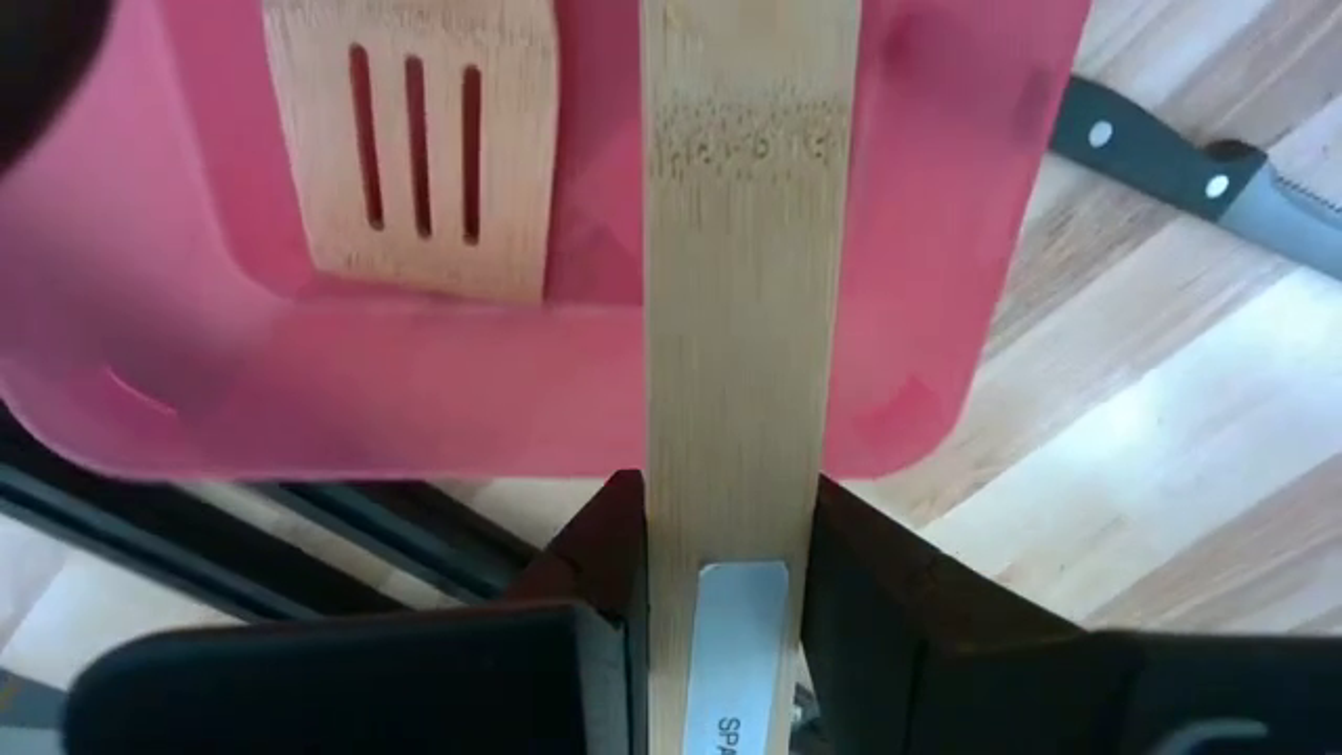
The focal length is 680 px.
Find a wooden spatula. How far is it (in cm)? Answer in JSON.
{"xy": [416, 80], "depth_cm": 14.9}
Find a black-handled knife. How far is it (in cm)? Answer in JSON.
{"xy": [1219, 181], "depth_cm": 17.8}
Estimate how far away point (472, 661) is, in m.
0.04
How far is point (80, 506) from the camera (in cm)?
20.0
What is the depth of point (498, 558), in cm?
23.2
